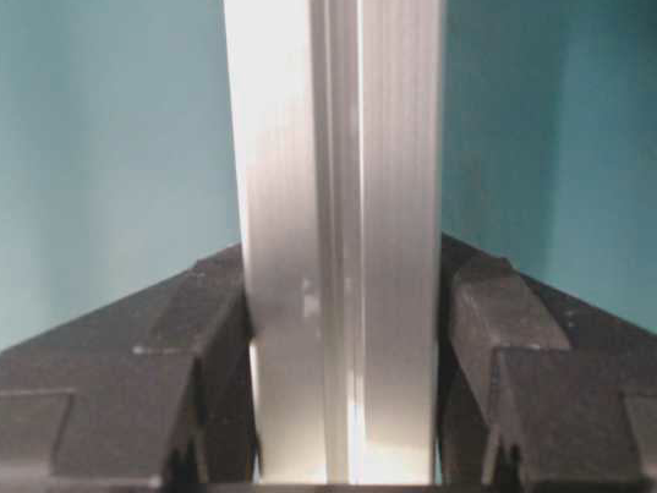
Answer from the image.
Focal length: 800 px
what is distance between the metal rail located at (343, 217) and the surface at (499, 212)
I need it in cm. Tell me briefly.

About 12.6 cm apart.

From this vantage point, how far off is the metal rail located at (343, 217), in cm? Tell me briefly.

I'd say 12.2 cm.

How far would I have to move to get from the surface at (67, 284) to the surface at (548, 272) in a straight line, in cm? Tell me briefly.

About 15.3 cm, straight-line.

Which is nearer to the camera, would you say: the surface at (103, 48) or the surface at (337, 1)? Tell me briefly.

The surface at (337, 1) is nearer the lens.

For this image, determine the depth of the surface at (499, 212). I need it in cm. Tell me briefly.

Roughly 23.9 cm.

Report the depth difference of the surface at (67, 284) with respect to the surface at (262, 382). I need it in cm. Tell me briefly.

12.9 cm farther.

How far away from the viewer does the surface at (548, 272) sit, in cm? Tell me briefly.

It's 24.5 cm away.

